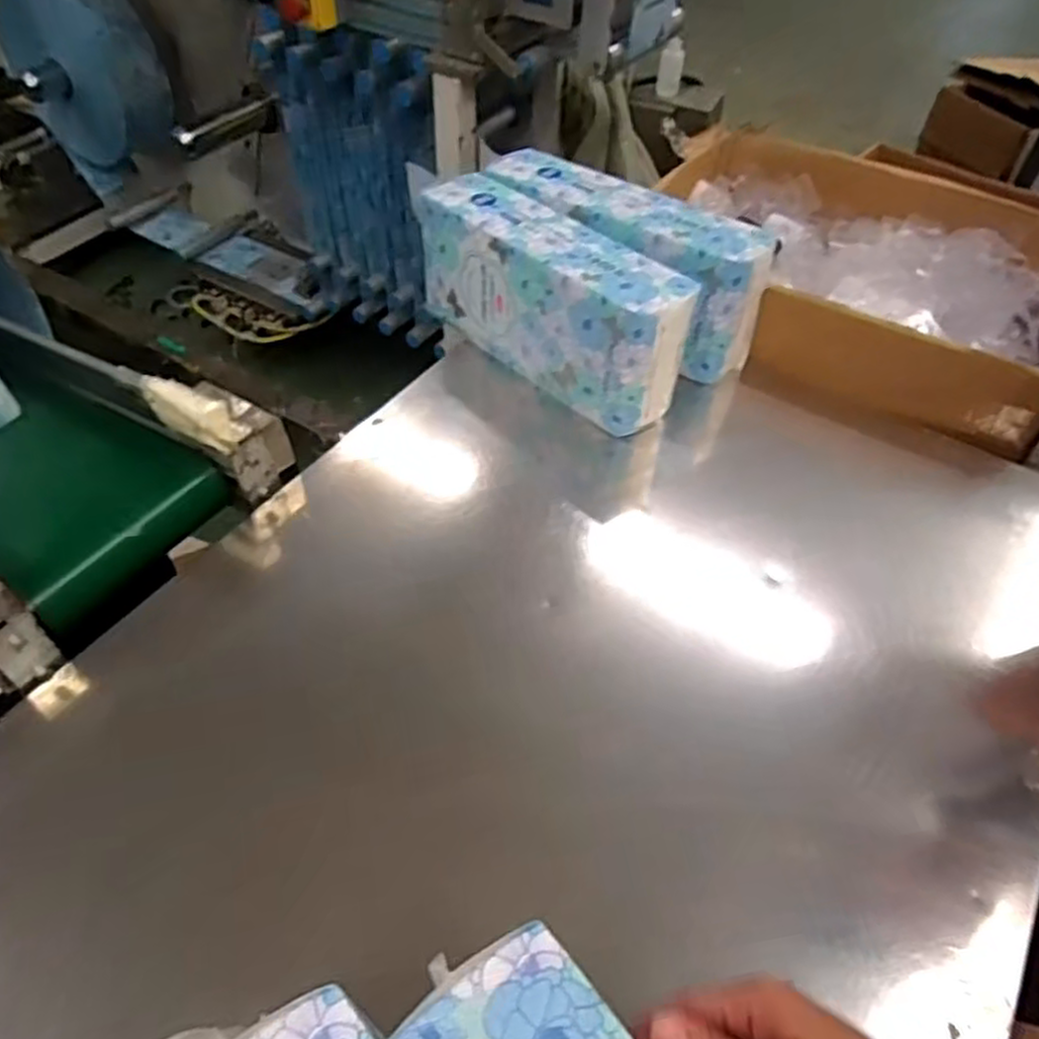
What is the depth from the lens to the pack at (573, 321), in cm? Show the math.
Opposite edges: (414, 206), (684, 345)
Physical size across the line of sight ≈ 34.4 cm
Apparent size = √((684 − 414)² + (345 − 206)²) = 304 px
Focal length ≈ 760 px
Depth = focal length × physical size / apparent size = 760 × 34.4 / 304 = 86.0 cm
